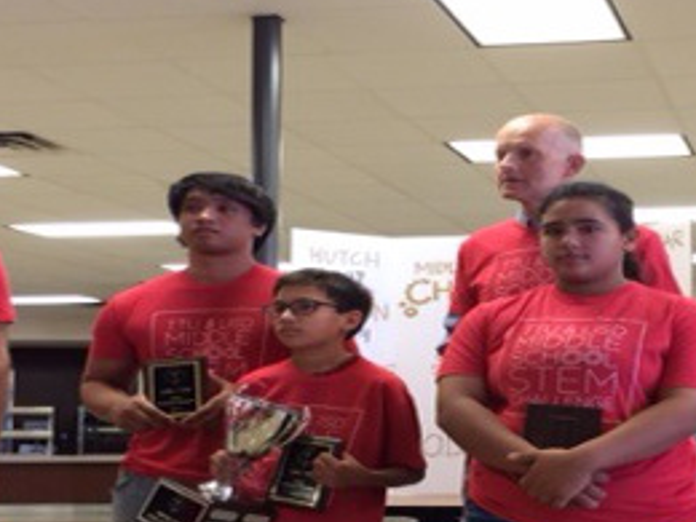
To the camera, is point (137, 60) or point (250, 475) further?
point (137, 60)

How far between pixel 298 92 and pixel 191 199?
180 inches

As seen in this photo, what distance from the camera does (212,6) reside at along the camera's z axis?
632cm

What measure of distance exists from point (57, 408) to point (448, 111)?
1454cm

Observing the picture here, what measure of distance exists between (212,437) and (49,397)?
18887 mm

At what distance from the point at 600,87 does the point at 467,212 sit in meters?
4.16

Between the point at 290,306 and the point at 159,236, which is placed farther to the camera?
the point at 159,236

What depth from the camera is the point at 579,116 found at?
8.00 m

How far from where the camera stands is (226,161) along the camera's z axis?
9675 millimetres

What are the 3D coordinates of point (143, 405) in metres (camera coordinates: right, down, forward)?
(-0.45, 0.32, 3.15)

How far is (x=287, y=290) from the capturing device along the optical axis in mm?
2991

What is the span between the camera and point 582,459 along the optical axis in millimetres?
2418

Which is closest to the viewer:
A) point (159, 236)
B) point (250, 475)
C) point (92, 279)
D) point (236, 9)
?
point (250, 475)

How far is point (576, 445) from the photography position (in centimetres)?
248

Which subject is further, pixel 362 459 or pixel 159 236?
pixel 159 236

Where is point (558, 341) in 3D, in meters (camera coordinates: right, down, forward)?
(0.40, 0.15, 2.63)

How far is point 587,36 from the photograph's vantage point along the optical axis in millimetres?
6457

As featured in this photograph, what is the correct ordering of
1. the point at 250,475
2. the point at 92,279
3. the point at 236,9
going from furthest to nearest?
the point at 92,279 > the point at 236,9 > the point at 250,475

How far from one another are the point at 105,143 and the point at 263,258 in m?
3.68

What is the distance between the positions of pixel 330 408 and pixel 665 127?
5.71 m

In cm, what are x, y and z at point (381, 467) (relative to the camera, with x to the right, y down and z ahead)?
(7, 44, 295)

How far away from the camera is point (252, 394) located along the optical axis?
3013 mm

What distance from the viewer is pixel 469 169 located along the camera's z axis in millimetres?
9690
